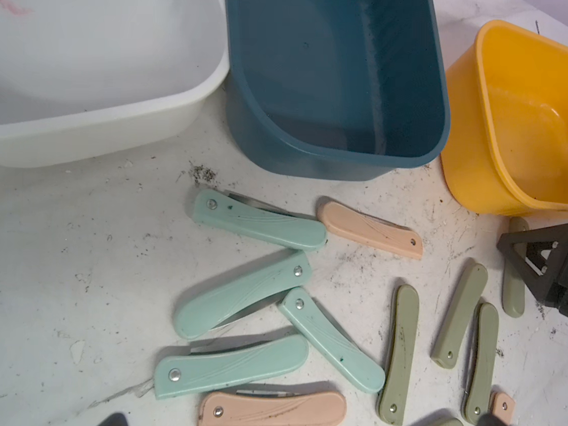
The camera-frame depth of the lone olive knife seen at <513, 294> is 12.5 in.
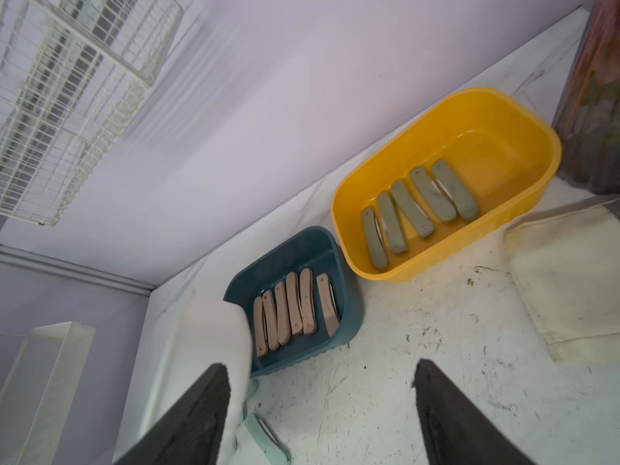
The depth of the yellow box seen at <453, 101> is 12.8 in.
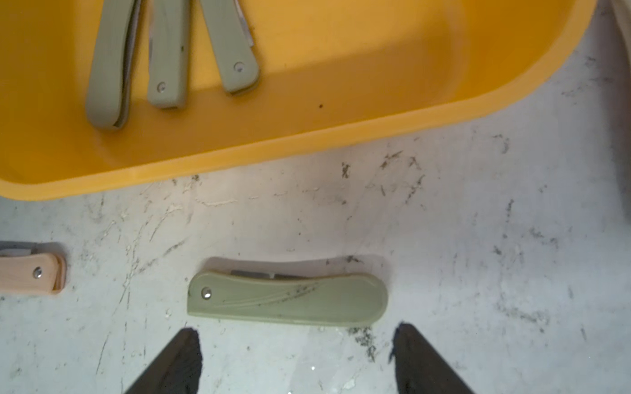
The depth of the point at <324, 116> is 6.5 in.
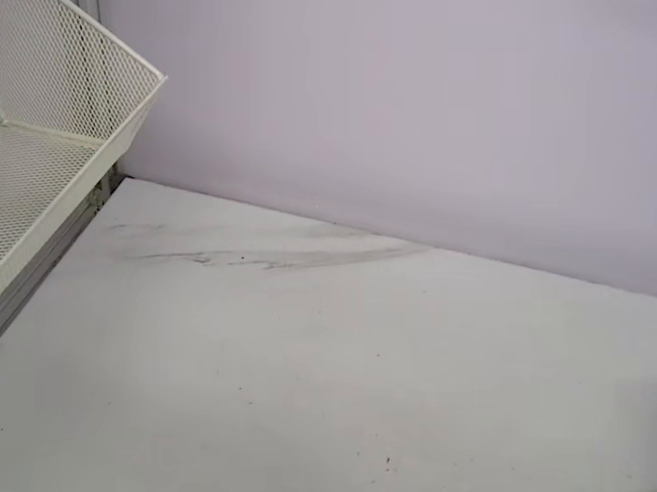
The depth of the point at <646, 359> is 19.3 in.
